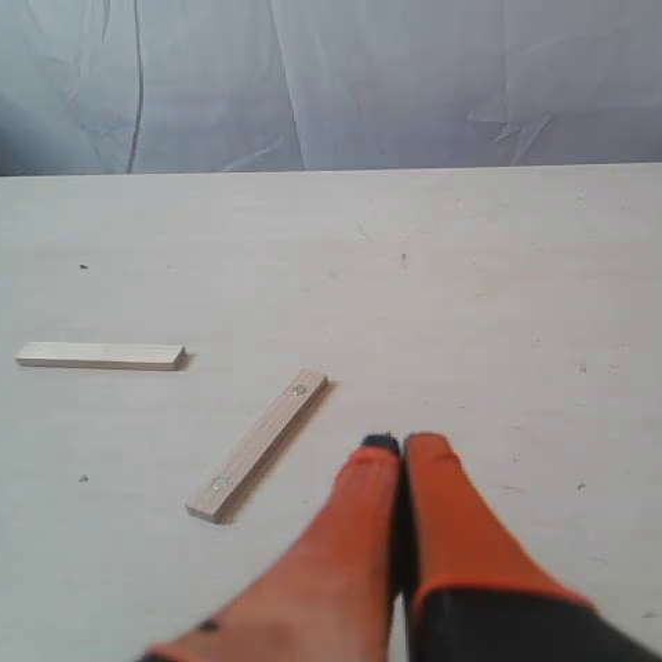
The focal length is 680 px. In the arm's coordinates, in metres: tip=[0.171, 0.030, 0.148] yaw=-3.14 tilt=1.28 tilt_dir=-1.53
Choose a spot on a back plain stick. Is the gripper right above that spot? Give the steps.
Back plain stick: pixel (101, 356)
Spot straight below the gripper: below the image
Offset right in the image ≈ -0.218 m
Offset up in the image ≈ 0.257 m
Image right, in the arm's axes = (cos(yaw), sin(yaw)) = (cos(-3.14), sin(-3.14)) = (-1.000, -0.002)
Image up, in the arm's axes = (-sin(yaw), cos(yaw)) = (0.002, -1.000)
Move = offset right * image right + offset up * image up = -0.218 * (-1.000, -0.002) + 0.257 * (0.002, -1.000) = (0.219, -0.257) m
Goal = tip + move = (0.171, 0.030) + (0.219, -0.257) = (0.390, -0.227) m
Distance to move = sqrt(0.219^2 + (-0.257)^2) = 0.338 m
Lined up (within 0.02 m)? 0.338 >= 0.02, so no
